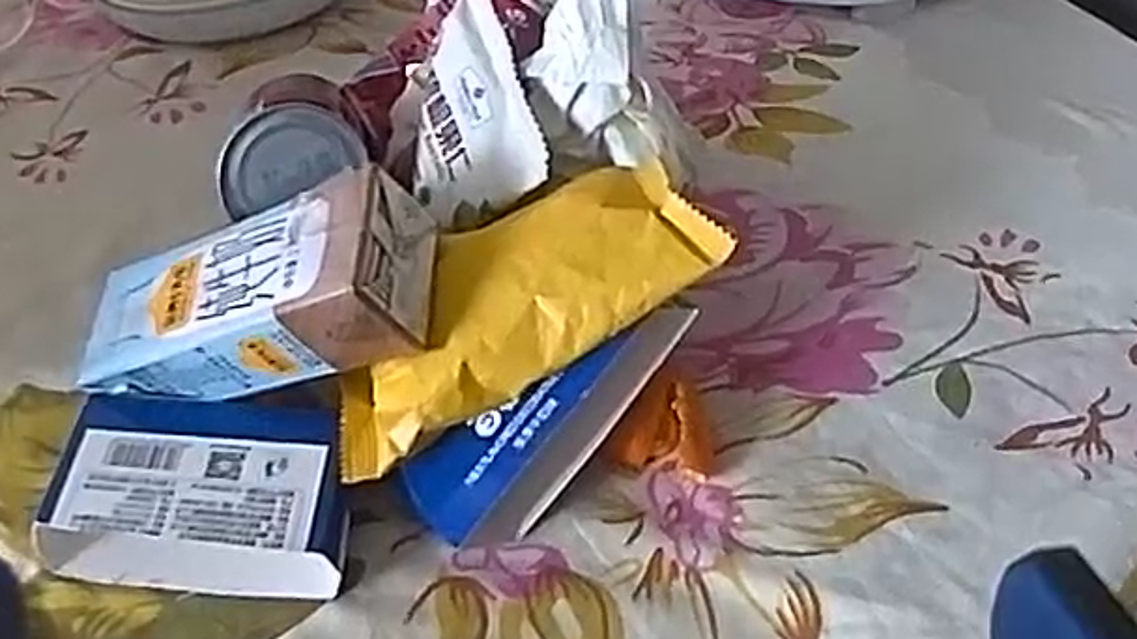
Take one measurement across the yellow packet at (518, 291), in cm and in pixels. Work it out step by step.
Actual size ≈ 12.0 cm
Opposite edges: (341, 401), (678, 194)
Size in the image = √((678 - 341)² + (401 - 194)²) = 395 px
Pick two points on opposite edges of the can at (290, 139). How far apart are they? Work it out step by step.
Actual size ≈ 4.8 cm
Opposite edges: (217, 174), (346, 114)
Size in the image = √((346 - 217)² + (174 - 114)²) = 142 px
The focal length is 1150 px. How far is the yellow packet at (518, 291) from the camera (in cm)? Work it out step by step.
Distance from the camera = focal length × actual size / size in the image = 1150 × 12.0 / 395 = 34.9 cm
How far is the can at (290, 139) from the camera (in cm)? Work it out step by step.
Distance from the camera = focal length × actual size / size in the image = 1150 × 4.8 / 142 = 38.9 cm
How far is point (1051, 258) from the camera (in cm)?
41.9
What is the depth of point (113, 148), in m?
0.509
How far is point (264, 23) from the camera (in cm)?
56.6
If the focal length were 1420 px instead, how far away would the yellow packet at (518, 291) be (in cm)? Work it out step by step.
Distance from the camera = focal length × actual size / size in the image = 1420 × 12.0 / 395 = 43.1 cm
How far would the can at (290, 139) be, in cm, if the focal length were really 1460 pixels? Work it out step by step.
Distance from the camera = focal length × actual size / size in the image = 1460 × 4.8 / 142 = 49.4 cm
